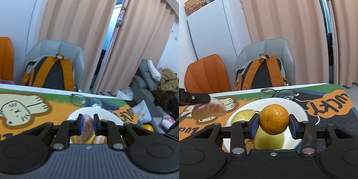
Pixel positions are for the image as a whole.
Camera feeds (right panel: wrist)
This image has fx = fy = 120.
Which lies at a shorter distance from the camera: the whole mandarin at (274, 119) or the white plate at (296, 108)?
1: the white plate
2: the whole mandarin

2: the whole mandarin

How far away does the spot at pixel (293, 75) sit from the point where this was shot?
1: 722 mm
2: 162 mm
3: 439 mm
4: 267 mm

1: 722 mm

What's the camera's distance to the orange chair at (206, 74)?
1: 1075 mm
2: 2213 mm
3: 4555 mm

1: 1075 mm

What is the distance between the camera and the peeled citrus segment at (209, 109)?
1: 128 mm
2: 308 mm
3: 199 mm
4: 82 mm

3: 199 mm

